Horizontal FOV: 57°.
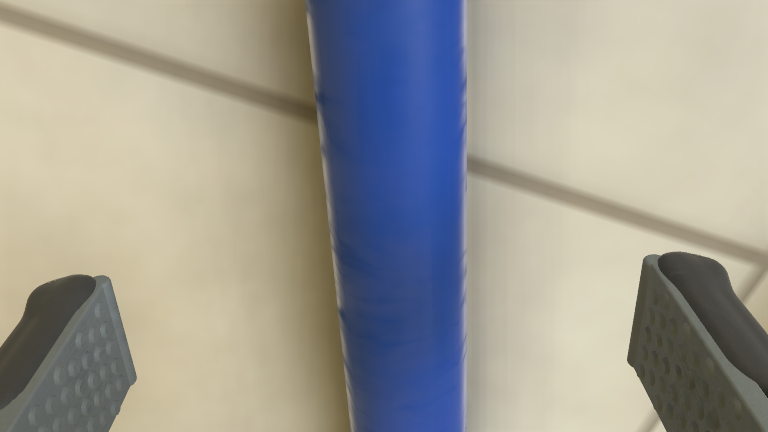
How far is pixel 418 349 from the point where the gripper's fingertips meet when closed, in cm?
4.2

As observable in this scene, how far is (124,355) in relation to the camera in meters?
0.134

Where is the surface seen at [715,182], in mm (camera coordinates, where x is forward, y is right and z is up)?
(189, 88, 9)

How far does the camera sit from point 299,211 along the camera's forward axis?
0.192 m

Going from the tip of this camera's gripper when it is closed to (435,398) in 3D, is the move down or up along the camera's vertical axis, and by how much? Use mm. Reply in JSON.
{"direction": "down", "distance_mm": 28}

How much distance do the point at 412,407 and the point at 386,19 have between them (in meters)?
0.099

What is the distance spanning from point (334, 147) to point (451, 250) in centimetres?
3.7

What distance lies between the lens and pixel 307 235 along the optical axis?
0.641ft

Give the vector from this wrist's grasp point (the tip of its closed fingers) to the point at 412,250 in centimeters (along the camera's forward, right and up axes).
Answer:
(2.5, 0.7, 1.1)

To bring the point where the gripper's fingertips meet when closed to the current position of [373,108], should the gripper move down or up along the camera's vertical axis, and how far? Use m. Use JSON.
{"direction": "up", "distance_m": 0.041}

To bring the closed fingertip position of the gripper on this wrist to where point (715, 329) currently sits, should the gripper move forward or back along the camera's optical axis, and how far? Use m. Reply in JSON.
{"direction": "back", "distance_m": 0.027}

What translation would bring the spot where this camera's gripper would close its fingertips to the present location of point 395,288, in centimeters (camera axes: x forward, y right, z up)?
(3.0, 0.4, 0.2)

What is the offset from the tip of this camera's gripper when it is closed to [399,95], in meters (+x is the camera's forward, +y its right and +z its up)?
(0.007, 0.004, 0.043)

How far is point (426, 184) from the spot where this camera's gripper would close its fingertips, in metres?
0.033

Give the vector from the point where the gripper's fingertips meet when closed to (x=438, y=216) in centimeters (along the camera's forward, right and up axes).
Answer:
(2.4, 1.3, 1.9)

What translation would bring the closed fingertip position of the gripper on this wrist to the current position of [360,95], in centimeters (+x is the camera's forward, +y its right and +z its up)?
(0.8, -0.4, 4.3)

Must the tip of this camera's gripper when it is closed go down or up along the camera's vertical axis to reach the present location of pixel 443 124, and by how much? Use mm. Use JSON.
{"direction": "up", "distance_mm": 38}

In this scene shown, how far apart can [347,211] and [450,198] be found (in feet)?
0.077

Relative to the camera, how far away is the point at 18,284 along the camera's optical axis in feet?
0.665

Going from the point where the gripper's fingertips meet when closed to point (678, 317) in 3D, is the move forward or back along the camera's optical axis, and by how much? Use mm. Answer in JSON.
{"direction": "back", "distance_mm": 20}
